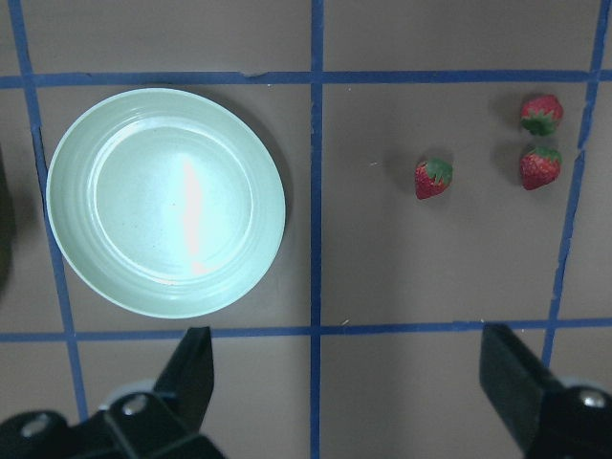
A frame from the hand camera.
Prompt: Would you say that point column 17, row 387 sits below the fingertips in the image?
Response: yes

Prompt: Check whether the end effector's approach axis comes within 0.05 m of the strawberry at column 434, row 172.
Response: no

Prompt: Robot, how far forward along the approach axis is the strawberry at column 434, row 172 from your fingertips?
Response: 22.9 cm

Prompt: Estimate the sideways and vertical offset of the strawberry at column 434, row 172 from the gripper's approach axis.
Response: 8.4 cm to the right; 4.0 cm up

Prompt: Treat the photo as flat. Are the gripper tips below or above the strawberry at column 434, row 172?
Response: below

